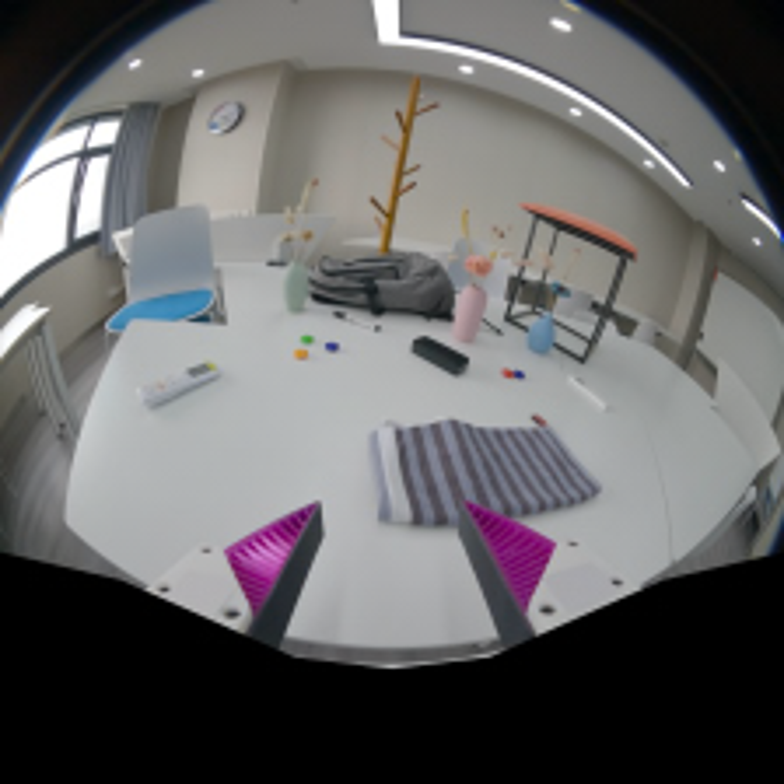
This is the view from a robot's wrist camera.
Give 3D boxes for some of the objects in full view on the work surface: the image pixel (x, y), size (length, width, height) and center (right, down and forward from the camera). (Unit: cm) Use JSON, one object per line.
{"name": "striped cloth", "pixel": [425, 474], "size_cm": [35.2, 16.9, 2.8], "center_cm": [14.9, 10.9, 41.9]}

